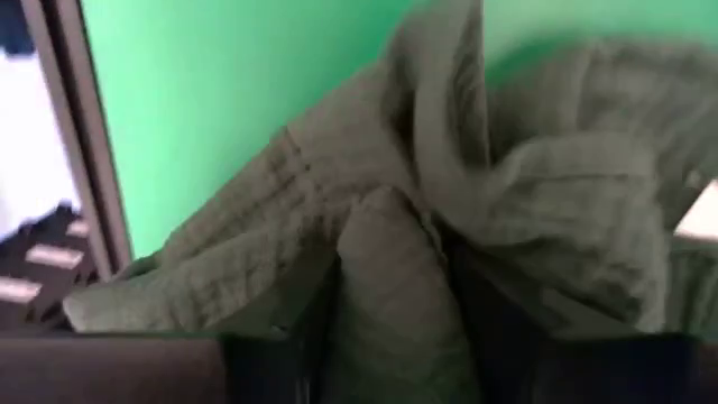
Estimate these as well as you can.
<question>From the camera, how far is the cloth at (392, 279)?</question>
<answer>88 mm</answer>
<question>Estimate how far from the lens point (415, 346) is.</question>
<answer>86 mm</answer>
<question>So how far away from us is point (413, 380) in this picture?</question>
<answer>86 mm</answer>
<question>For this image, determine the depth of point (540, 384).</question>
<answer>62 mm</answer>
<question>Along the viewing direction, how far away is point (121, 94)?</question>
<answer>131 mm</answer>
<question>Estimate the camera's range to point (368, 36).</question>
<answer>111 mm</answer>
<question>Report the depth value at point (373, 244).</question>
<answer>90 mm</answer>
